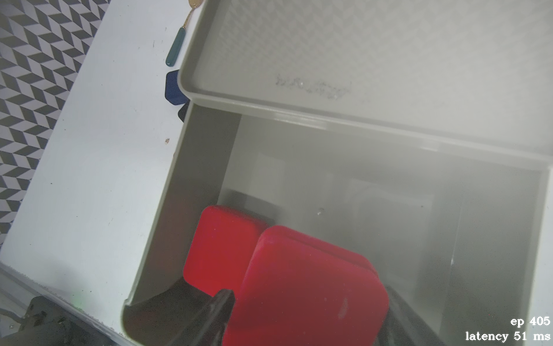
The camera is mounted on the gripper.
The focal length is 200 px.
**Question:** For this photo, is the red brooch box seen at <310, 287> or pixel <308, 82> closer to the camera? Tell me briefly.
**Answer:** Looks like the red brooch box seen at <310, 287>.

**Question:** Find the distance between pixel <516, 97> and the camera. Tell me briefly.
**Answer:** Close to 7.9 centimetres.

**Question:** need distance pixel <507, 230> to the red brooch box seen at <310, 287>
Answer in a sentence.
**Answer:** It's about 10.6 centimetres.

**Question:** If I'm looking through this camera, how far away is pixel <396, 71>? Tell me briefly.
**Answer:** About 9.6 centimetres.

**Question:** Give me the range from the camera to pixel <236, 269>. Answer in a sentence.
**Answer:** The depth is 14.1 centimetres.

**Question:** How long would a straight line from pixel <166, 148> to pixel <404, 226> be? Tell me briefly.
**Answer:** Close to 41.0 centimetres.

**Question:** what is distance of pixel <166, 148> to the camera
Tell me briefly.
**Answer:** 39.9 centimetres.

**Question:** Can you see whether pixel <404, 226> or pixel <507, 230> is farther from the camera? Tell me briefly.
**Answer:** Probably pixel <404, 226>.

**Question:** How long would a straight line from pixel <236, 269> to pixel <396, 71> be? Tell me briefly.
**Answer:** Roughly 15.1 centimetres.

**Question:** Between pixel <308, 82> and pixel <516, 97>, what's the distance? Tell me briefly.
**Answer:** Close to 9.4 centimetres.

